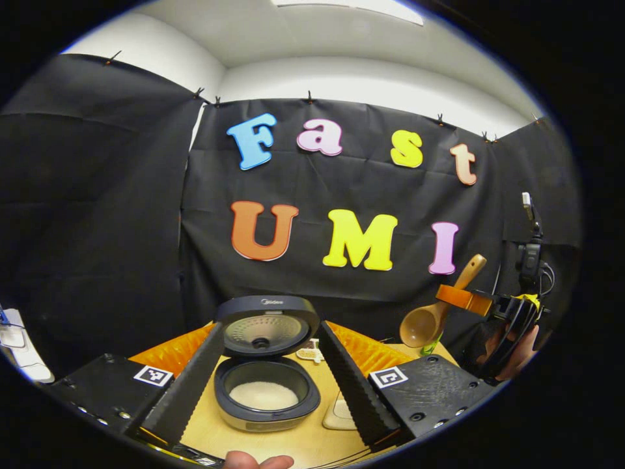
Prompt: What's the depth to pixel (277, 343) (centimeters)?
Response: About 41.1 centimeters

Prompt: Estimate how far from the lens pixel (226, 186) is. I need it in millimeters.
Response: About 883 millimeters

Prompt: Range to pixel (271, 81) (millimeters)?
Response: About 1095 millimeters

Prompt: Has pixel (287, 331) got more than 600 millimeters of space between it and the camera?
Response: No

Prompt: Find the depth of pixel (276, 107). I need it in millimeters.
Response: About 858 millimeters

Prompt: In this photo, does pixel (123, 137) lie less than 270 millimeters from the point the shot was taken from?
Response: No

